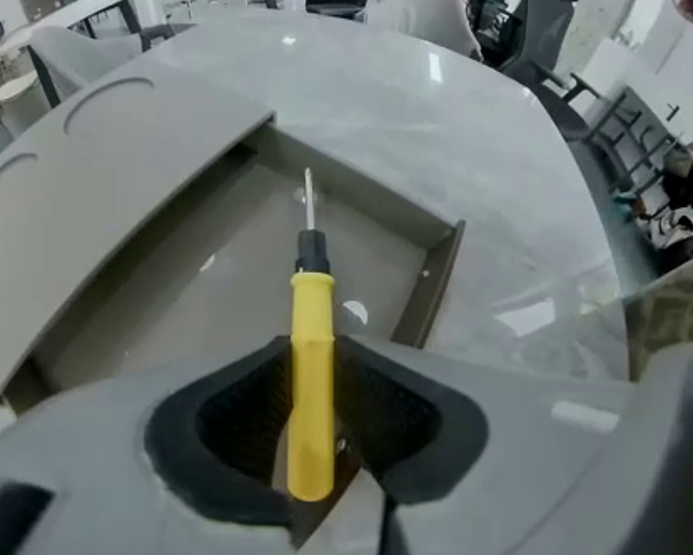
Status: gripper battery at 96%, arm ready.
(1) How far back from the lens is the open shallow grey box at (194, 278) in centimetres? Round it.
Solution: 14
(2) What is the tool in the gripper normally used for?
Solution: Turning screws.
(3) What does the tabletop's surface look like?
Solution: The tabletop is glossy and pale grey, with bright light reflections on it.
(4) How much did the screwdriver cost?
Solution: I can't tell the screwdriver's price from the photo.
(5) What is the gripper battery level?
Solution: The gripper battery is at 96%.
(6) Depth order question: does point (416, 20) come after point (476, 189) going away from the camera?
Solution: yes
(7) Tell me the distance between the camera and point (451, 346). (in centimetres) Round it.
Solution: 16
(8) Can you tell how far point (423, 281) is from the camera in centimetres? Round it.
Solution: 16
